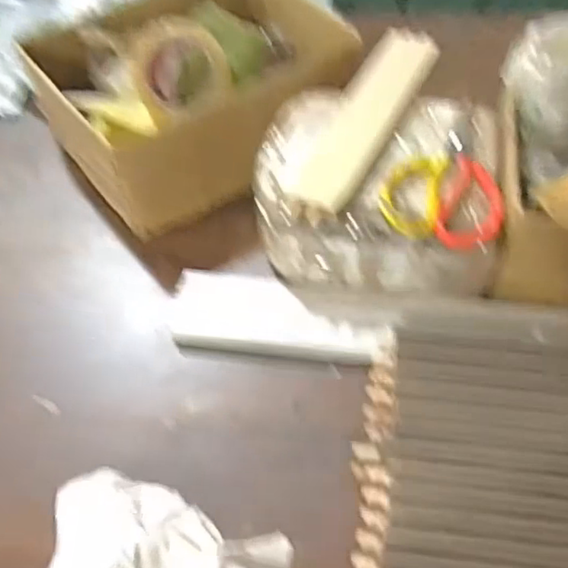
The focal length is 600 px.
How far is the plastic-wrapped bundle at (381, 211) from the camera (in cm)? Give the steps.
Opposite edges: (253, 192), (497, 192)
True size ≈ 25.0 cm
Size in pixels = 497 - 253 = 244 px
Depth = focal length · true size / size in pixels = 600 · 25.0 / 244 = 61.5 cm
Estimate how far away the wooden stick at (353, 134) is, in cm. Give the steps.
Opposite edges: (423, 33), (307, 215)
True size ≈ 21.9 cm
Size in pixels = √((423 - 307)² + (215 - 33)²) = 216 px
Depth = focal length · true size / size in pixels = 600 · 21.9 / 216 = 60.8 cm
